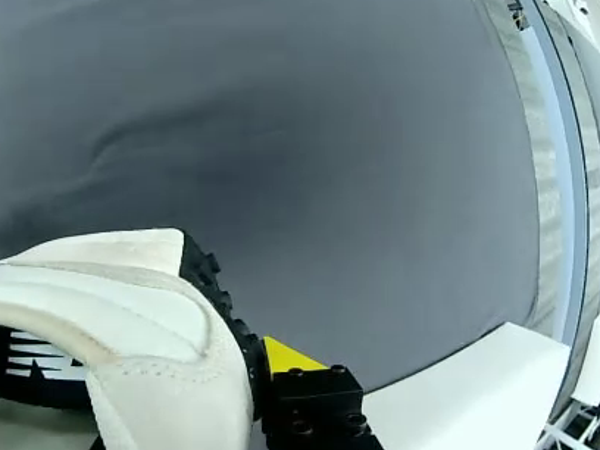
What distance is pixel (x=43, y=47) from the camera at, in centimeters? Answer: 21.6 centimeters
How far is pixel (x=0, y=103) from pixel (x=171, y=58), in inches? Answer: 8.3 inches
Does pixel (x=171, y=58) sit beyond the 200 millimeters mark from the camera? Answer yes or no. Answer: yes
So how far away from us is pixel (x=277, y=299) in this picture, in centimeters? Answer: 30.6 centimeters
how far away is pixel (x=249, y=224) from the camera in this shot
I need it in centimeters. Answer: 29.4 centimeters
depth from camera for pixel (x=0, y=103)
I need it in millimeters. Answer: 204 millimeters
